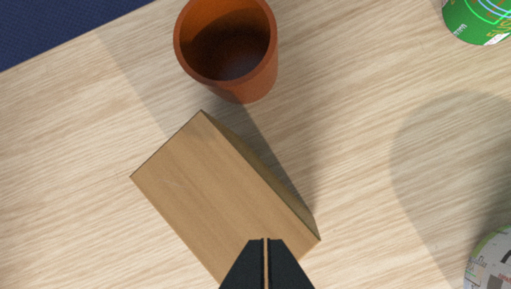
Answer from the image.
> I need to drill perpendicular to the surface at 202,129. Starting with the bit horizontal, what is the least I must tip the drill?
90°
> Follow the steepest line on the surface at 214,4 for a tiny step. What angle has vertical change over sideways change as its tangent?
87°
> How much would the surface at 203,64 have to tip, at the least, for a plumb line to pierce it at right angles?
86°
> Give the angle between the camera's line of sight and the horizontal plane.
81°
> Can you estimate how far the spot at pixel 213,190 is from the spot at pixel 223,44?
15 cm
